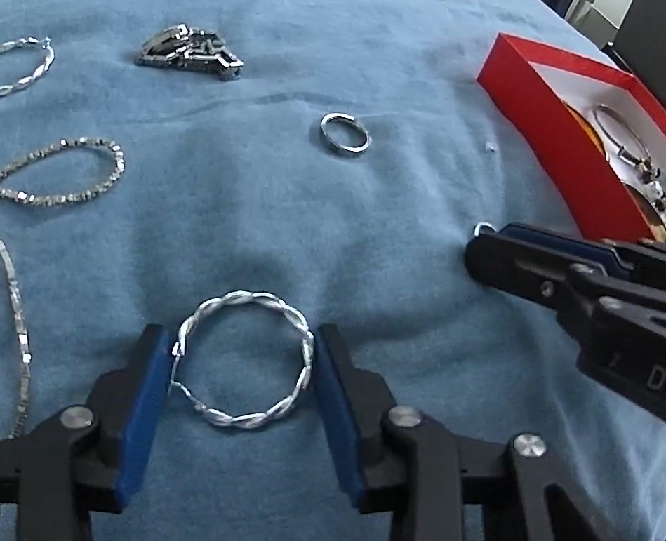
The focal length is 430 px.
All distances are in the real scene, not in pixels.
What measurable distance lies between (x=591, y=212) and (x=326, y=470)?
17.7 cm

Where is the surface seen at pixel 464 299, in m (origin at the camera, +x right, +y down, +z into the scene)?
(0.045, 0.011, 0.143)

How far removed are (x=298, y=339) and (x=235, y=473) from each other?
4.0 cm

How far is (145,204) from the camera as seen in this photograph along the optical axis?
0.401 feet

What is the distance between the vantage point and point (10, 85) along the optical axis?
4.89 inches

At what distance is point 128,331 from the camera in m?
0.104

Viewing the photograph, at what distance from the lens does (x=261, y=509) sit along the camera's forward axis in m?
0.095

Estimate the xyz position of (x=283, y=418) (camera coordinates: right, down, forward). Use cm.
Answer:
(-1.2, 3.9, 10.8)

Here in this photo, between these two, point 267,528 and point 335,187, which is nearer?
point 267,528

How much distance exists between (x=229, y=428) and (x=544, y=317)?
0.119 metres

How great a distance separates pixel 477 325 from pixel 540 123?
13.8 centimetres

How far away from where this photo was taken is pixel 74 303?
102 mm

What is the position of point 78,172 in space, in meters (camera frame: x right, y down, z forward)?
(-0.082, -0.031, 0.119)

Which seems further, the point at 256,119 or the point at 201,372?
the point at 256,119

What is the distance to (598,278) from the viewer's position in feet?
0.356

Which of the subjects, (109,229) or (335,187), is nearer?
(109,229)

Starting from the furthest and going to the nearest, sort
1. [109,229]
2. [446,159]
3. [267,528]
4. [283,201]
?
[446,159]
[283,201]
[109,229]
[267,528]

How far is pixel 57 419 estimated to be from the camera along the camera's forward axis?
0.224ft

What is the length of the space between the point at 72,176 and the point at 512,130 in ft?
0.699

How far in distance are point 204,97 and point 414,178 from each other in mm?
88

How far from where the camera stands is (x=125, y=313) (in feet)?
0.348

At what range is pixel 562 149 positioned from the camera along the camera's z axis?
202 millimetres

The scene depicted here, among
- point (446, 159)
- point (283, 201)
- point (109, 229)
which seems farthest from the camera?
point (446, 159)
